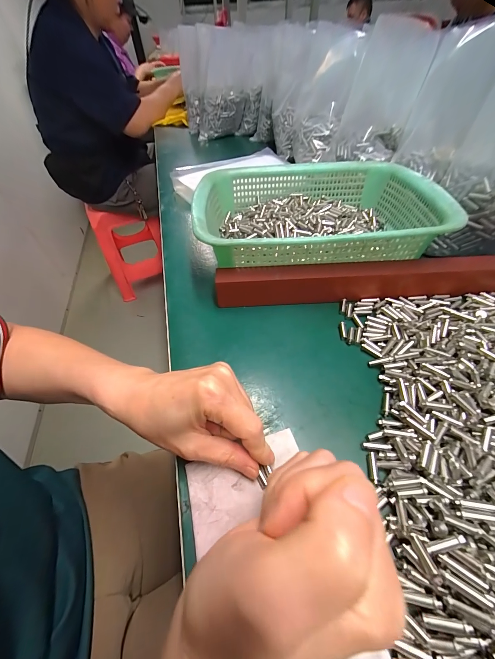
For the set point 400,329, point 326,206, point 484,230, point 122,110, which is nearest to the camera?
point 400,329

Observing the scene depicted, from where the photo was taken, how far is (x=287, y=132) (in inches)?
24.29

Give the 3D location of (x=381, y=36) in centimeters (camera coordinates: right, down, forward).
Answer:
(18.4, -40.5, 36.3)

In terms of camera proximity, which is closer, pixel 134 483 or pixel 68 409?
pixel 134 483

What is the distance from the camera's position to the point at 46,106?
0.80m

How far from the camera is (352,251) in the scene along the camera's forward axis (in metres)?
0.29

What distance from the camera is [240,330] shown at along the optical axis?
29.8 cm

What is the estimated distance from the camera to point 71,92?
2.835 ft

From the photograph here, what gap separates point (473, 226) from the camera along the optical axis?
311 mm

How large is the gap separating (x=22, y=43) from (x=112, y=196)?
89.2 centimetres

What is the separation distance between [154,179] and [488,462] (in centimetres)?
128.6

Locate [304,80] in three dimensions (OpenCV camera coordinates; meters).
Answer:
(0.121, -0.531, 0.560)

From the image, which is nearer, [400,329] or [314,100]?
[400,329]

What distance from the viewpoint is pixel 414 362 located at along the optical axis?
23.4 cm

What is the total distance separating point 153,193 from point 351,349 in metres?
1.16

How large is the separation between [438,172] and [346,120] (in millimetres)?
173

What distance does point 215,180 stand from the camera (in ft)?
1.27

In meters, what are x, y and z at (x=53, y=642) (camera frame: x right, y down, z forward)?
(-0.149, 0.241, 0.203)

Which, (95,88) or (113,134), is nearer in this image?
(95,88)

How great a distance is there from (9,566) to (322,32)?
0.83 m

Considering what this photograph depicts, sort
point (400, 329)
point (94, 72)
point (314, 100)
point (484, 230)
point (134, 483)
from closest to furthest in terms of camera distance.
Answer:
point (400, 329)
point (484, 230)
point (134, 483)
point (314, 100)
point (94, 72)

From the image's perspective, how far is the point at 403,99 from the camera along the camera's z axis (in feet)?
1.29

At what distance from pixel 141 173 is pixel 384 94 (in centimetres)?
96.9
